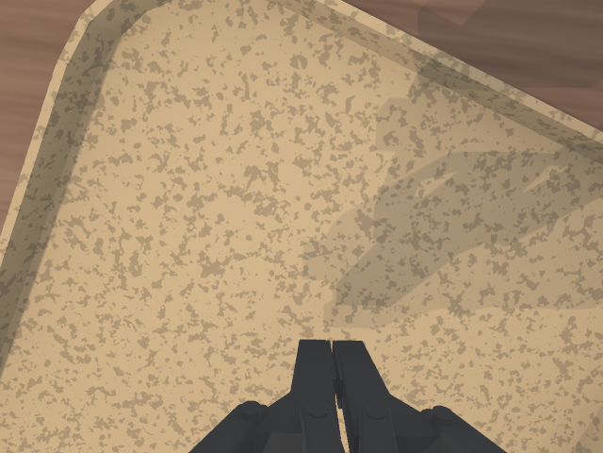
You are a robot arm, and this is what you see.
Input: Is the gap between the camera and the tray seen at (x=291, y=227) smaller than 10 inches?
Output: Yep
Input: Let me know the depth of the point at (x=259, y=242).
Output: I'd estimate 4.9 inches.
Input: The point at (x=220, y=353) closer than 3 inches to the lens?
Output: Nope
